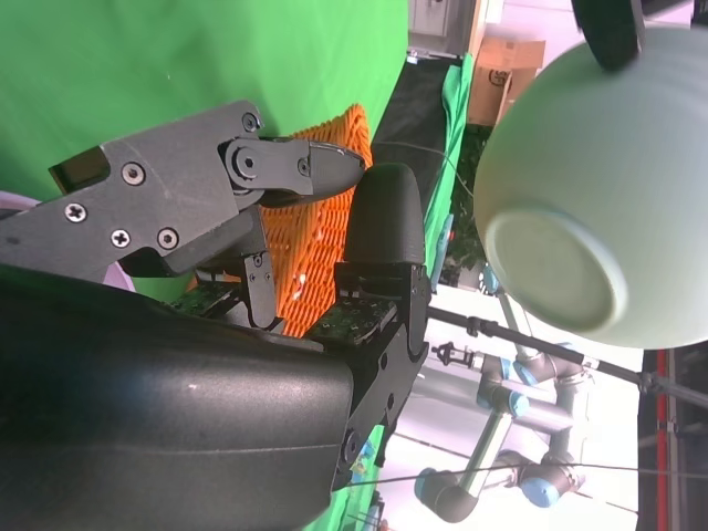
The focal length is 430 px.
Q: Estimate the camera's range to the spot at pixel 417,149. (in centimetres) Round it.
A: 106 centimetres
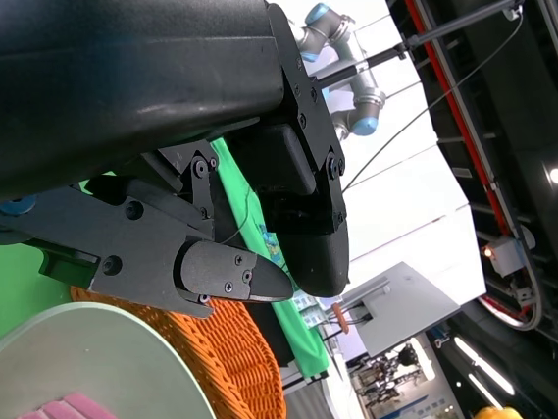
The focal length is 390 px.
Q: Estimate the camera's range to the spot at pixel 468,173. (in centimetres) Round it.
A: 478 centimetres
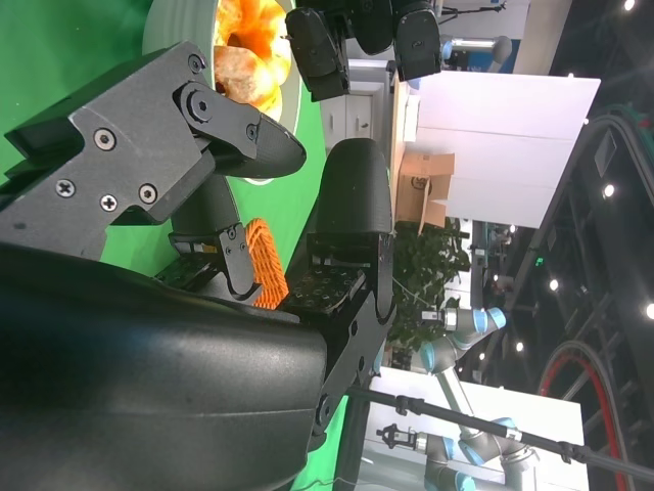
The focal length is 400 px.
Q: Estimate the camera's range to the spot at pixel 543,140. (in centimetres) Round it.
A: 225 centimetres
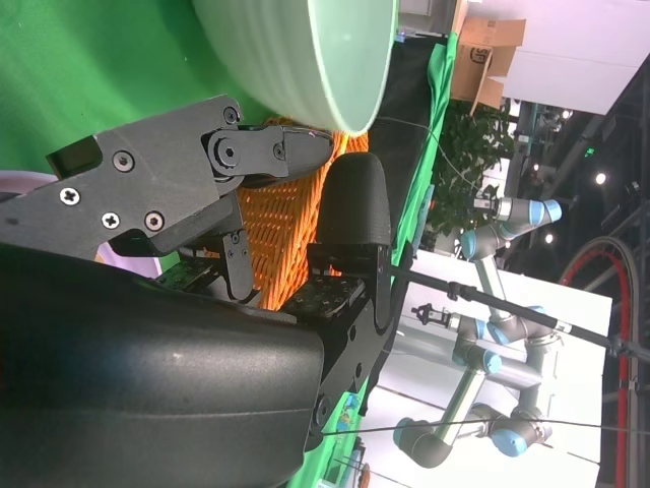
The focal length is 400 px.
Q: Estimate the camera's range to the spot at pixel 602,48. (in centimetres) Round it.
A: 202 centimetres
